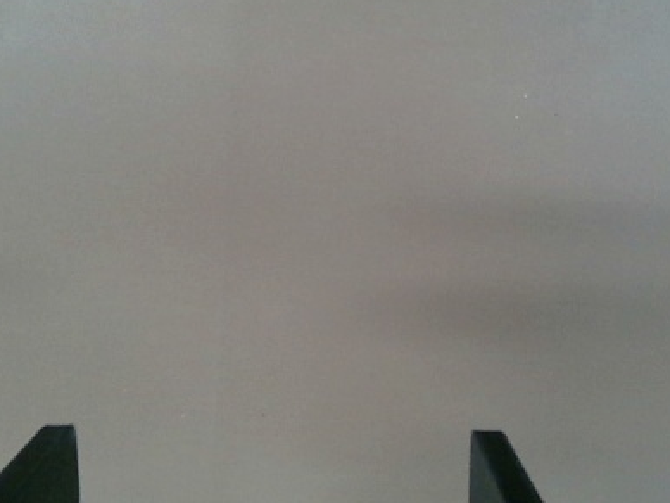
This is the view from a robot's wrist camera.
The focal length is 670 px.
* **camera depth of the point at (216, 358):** 61 centimetres.
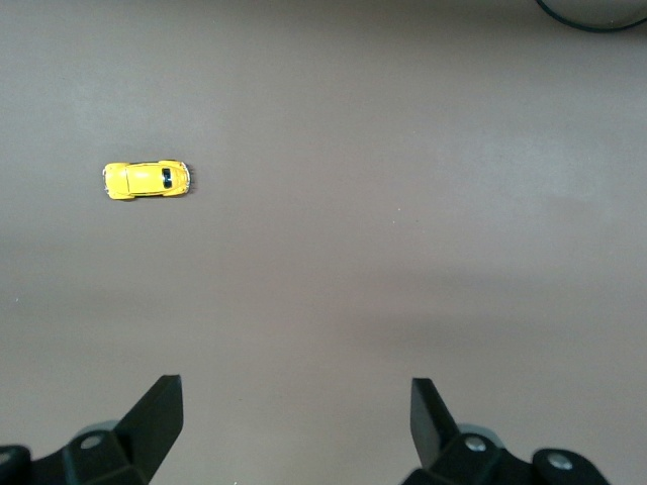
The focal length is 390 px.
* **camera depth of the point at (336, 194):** 54 centimetres.
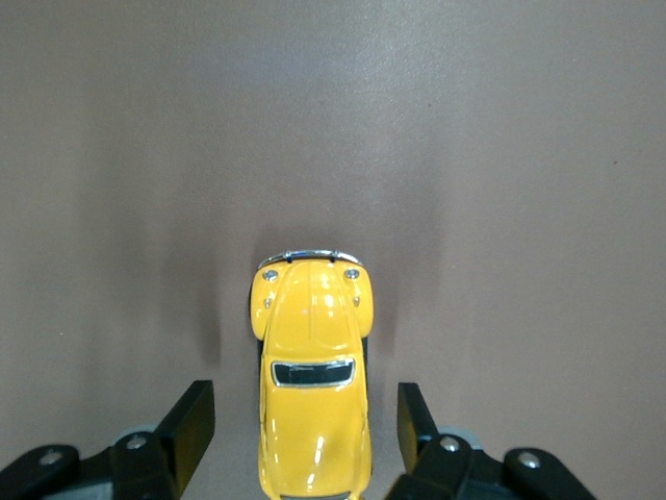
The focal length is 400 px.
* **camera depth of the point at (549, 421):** 19 centimetres.
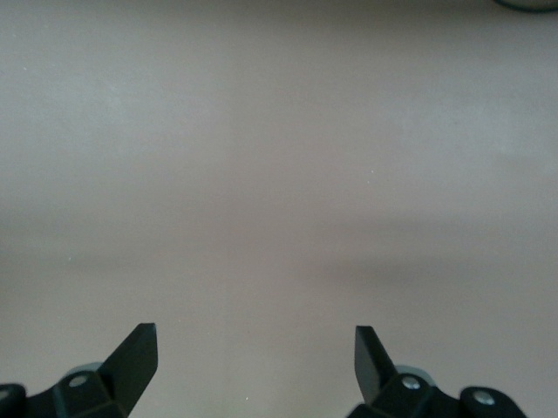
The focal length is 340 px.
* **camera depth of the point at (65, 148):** 56 centimetres.
